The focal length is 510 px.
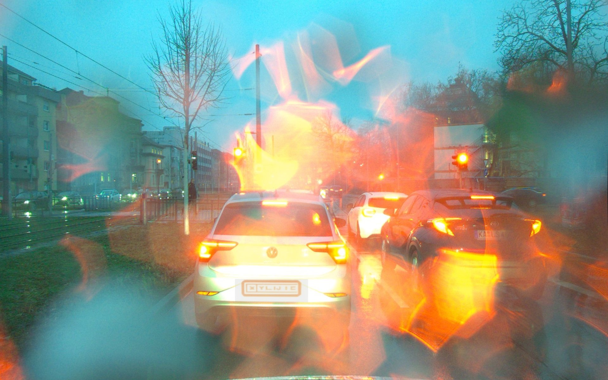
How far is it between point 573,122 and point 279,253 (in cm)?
1206

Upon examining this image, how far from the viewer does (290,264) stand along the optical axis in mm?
5131

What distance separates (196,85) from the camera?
14289mm

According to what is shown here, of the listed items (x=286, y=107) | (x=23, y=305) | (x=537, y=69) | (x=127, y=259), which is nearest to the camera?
(x=23, y=305)

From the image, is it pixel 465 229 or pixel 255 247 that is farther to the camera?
pixel 465 229

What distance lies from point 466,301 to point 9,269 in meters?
7.82

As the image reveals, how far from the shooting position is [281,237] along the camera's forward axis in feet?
16.9

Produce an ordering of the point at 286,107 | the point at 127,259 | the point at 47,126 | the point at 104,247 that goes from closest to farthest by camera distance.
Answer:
the point at 127,259 < the point at 104,247 < the point at 286,107 < the point at 47,126

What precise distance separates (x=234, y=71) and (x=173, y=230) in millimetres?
5513

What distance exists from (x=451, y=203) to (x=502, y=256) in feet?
2.98

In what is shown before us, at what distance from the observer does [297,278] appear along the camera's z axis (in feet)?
16.8

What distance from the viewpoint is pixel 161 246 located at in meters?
12.3

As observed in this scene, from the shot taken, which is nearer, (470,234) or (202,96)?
(470,234)

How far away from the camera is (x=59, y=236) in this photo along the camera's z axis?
15.7 meters

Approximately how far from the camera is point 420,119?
7948 cm

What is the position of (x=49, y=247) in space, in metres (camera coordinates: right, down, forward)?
(-6.12, 1.35, 12.05)

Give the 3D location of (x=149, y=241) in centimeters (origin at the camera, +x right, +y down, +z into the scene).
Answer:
(-405, 132, 1300)

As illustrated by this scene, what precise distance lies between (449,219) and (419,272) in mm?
782

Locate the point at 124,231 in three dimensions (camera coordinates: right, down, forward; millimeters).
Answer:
(-5980, 1394, 16594)

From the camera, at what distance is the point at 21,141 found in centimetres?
6819

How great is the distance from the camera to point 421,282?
7.05 m

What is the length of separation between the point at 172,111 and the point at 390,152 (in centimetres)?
611
